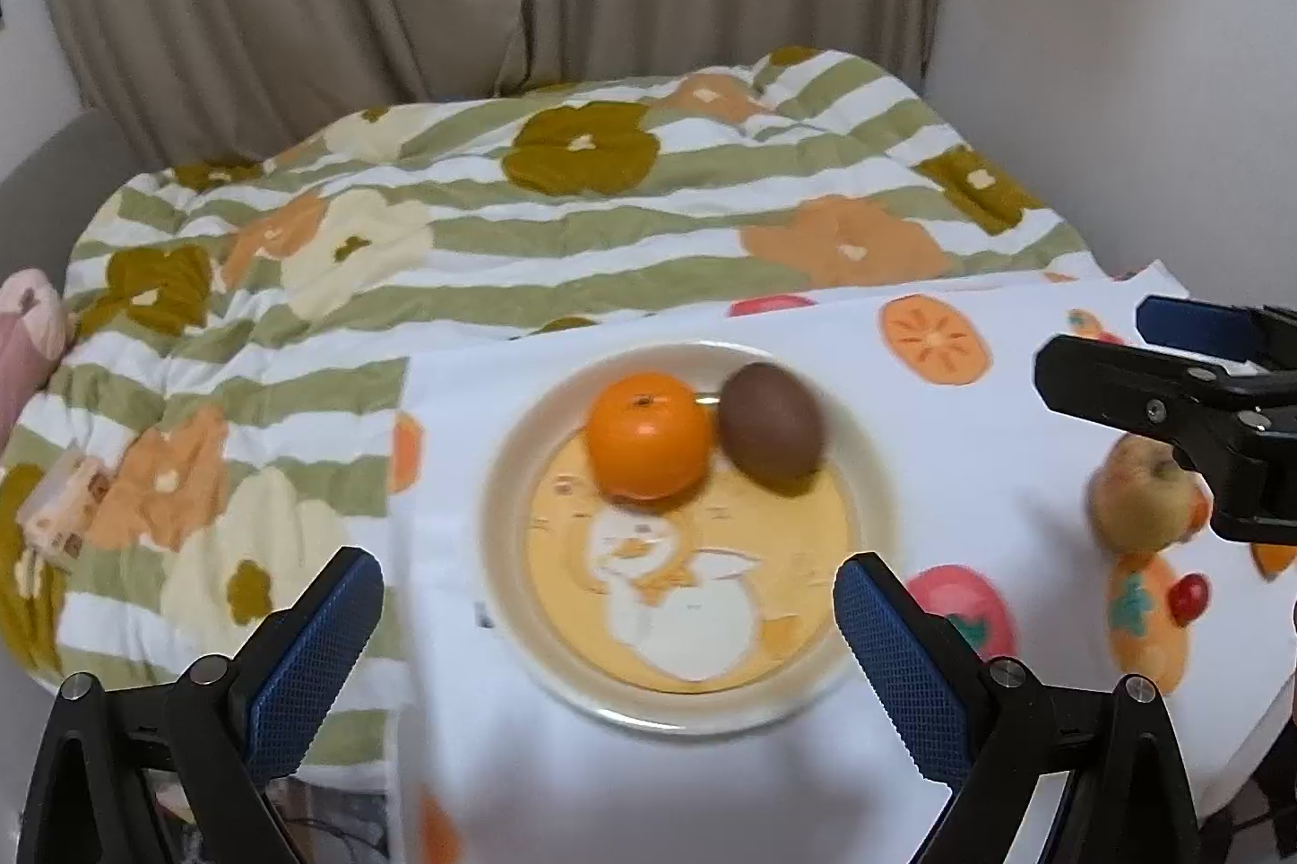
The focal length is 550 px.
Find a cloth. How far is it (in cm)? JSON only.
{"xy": [660, 836], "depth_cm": 17.3}
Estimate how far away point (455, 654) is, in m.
0.23
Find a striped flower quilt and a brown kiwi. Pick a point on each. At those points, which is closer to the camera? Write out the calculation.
Striped flower quilt: pixel (525, 226), depth ≈ 74.4 cm
Brown kiwi: pixel (772, 427), depth ≈ 25.1 cm
Depths: 25.1 < 74.4
Closer to the camera: brown kiwi
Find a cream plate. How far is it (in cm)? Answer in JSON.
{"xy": [771, 695], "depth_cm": 18.5}
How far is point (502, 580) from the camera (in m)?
0.23
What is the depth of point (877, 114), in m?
0.88
